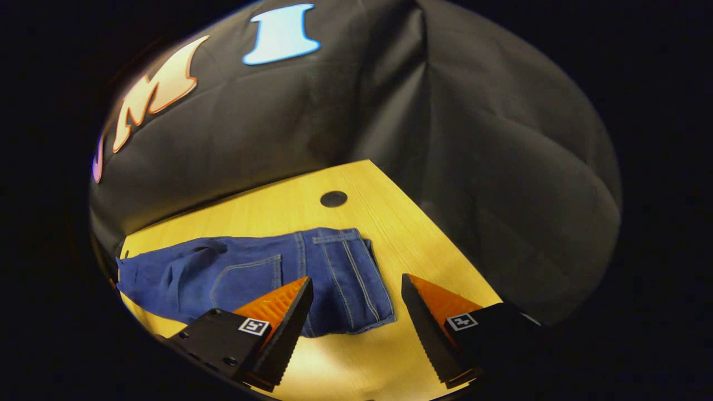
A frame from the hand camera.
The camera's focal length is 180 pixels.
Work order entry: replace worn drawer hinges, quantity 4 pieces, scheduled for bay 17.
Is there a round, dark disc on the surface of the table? Yes, a round, dark disc is visible on the table's surface.
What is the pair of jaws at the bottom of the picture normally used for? Grasping and holding objects
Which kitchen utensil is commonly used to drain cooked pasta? A colander
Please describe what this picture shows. A folded blue denim garment lies on a pale wooden table in front of a two-jawed gripper, with dark fabric bearing large letters behind it.
Compare point (x=316, y=248) with point (x=270, y=329): which one is closer to the camera? Tell me briefly. Depth-wise, of point (x=316, y=248) and point (x=270, y=329), the nearer is point (x=270, y=329).
Of the two, the point located at (x=345, y=273) and point (x=239, y=218), which one is farther back? Answer in a sentence. Out of the point located at (x=345, y=273) and point (x=239, y=218), the one further from the camera is point (x=239, y=218).
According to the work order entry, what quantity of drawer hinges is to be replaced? The quantity of drawer hinges to be replaced is 4 pieces.
